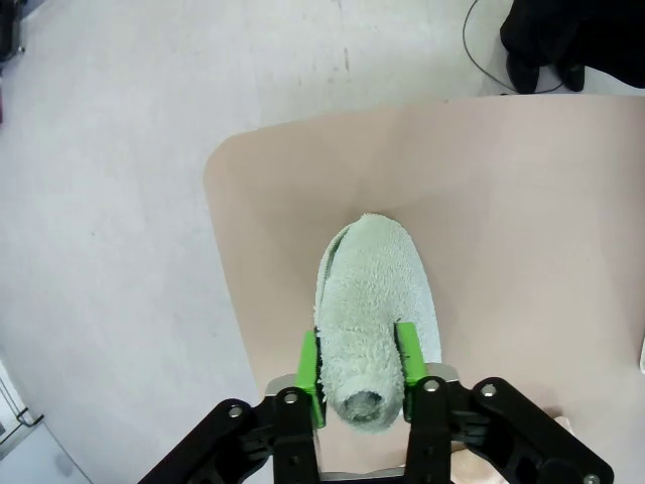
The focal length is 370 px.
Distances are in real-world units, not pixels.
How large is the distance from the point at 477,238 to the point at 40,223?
7.038 ft

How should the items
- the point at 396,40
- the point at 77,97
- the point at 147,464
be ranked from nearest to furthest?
the point at 396,40 → the point at 77,97 → the point at 147,464

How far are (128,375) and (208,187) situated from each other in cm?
192.1

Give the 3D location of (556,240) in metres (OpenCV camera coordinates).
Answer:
(0.197, -0.005, 0.262)

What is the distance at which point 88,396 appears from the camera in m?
1.98

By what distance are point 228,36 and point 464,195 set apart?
1.17m

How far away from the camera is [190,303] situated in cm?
149.3

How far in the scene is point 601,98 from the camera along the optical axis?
215 millimetres

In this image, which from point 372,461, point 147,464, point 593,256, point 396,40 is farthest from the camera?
point 147,464

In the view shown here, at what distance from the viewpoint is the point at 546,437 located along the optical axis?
7.4 centimetres

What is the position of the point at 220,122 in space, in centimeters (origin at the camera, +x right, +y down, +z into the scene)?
(-35.7, -44.0, 121.7)

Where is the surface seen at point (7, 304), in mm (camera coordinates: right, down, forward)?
(-2311, 425, 1961)

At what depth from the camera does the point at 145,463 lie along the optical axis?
6.842 feet

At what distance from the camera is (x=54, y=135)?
141.3cm

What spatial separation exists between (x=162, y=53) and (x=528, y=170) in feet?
4.53

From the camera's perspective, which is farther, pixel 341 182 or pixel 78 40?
pixel 78 40

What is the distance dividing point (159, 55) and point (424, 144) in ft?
4.36

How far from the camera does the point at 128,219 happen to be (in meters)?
1.44

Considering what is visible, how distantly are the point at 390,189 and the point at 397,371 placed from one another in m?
0.19

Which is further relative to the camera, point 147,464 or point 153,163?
point 147,464

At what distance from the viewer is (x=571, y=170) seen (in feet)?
0.79

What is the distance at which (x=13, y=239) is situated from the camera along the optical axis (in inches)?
68.04

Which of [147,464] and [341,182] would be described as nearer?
[341,182]
